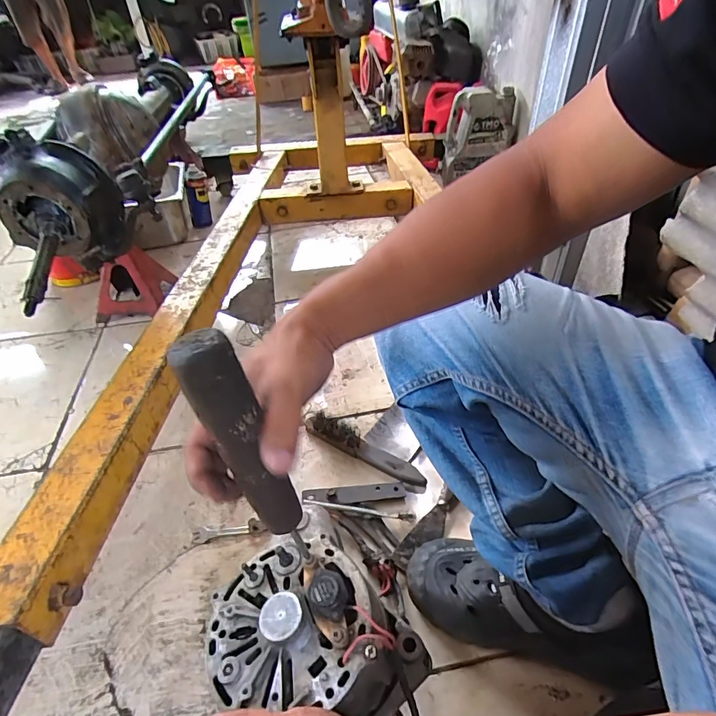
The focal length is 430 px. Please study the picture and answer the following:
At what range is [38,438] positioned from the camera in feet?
2.56

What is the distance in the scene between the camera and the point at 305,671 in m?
0.32

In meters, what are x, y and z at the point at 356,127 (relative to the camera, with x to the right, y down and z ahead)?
(-0.007, -1.153, 2.157)

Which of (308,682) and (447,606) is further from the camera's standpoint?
(447,606)

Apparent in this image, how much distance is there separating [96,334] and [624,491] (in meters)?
1.06

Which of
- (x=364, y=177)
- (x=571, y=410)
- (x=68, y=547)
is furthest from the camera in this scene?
(x=364, y=177)

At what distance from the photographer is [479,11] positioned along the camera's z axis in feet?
4.97

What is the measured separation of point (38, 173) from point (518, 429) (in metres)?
0.81

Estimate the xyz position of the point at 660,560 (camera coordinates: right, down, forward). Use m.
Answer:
(0.200, 0.134, 0.285)

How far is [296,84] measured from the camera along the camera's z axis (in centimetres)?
247.2

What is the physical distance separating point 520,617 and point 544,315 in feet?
1.06

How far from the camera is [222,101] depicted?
7.457ft

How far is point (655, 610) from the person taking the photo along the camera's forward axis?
28.9 cm

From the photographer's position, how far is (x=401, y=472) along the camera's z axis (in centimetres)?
69.3

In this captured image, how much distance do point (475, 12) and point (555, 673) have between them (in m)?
1.90

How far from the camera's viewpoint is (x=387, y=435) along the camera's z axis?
0.77 meters

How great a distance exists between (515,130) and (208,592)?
4.799ft

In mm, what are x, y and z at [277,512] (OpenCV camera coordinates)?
(-59, 113, 317)

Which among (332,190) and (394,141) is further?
(394,141)

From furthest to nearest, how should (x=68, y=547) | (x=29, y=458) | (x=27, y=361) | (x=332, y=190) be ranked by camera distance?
1. (x=332, y=190)
2. (x=27, y=361)
3. (x=29, y=458)
4. (x=68, y=547)

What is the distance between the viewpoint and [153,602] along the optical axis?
577mm

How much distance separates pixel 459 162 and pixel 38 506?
1.40m

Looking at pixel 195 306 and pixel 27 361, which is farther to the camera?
pixel 27 361
